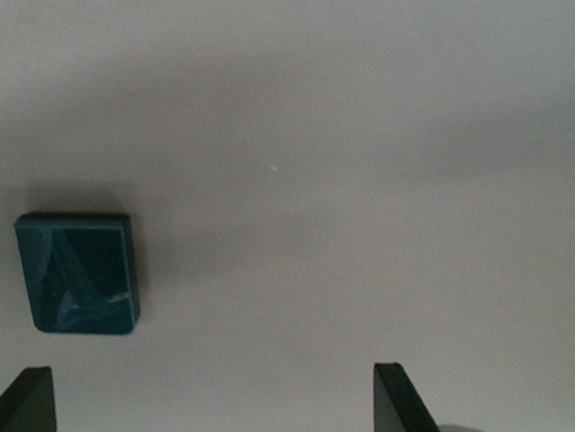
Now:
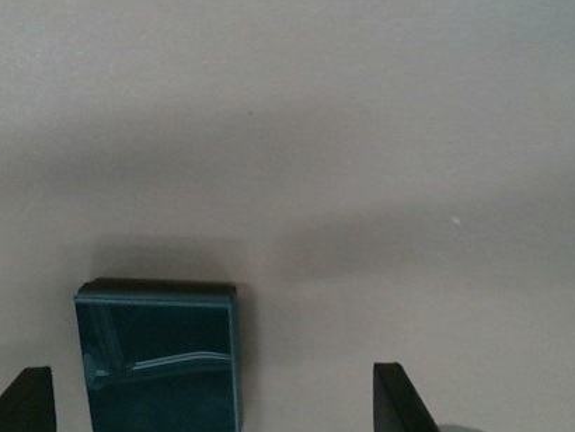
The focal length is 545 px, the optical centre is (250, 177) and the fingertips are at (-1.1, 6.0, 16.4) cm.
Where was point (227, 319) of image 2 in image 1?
[120, 237]
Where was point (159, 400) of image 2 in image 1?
[77, 294]
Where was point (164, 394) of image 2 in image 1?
[81, 290]
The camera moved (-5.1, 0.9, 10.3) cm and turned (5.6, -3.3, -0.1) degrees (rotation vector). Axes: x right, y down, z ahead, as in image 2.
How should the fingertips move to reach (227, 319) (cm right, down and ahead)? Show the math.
In image 1: (120, 237)
Lens distortion: small
Corrected for the turn = (120, 237) rotated by (-5.6, 3.3, 0.1) degrees = (151, 290)
Shift in x = 151 - 227 = -76 px
Pixels from centre = 151 - 250 = -99 px
Depth = (focal length * move right - pixels from centre * move ahead) / shift = (545 * (-5.1) - (-99) * 10.3) / (-76) = (-2779.5 - (-1019.7)) / (-76) = -1759.8 / (-76) = 23.2 cm
Right of the camera = (x - centre x) * depth / focal length = (227 - 250) * 23.2 / 545 = -1.0 cm
Down from the camera = (y - centre y) * depth / focal length = (319 - 177) * 23.2 / 545 = 6.0 cm
Offset = (right, down, depth) - fingertips = (-1.0, 6.0, 23.2) - (-1.1, 6.0, 16.4) = (0.1, 0.0, 6.8) cm
Between the fingers? no
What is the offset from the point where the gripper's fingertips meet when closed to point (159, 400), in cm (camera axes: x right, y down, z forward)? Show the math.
In image 1: (77, 294)
Lens distortion: small
Corrected for the turn = (77, 294) rotated by (-5.6, 3.3, 0.1) degrees = (107, 348)
Shift in x = 107 - 159 = -52 px
Pixels from centre = 107 - 250 = -143 px
Depth = (focal length * move right - pixels from centre * move ahead) / shift = (545 * (-5.1) - (-143) * 10.3) / (-52) = (-2779.5 - (-1472.9)) / (-52) = -1306.6 / (-52) = 25.1 cm
Right of the camera = (x - centre x) * depth / focal length = (159 - 250) * 25.1 / 545 = -4.2 cm
Down from the camera = (y - centre y) * depth / focal length = (400 - 177) * 25.1 / 545 = 10.3 cm
Offset = (right, down, depth) - fingertips = (-4.2, 10.3, 25.1) - (-1.1, 6.0, 16.4) = (-3.1, 4.3, 8.7) cm
Between the fingers? no
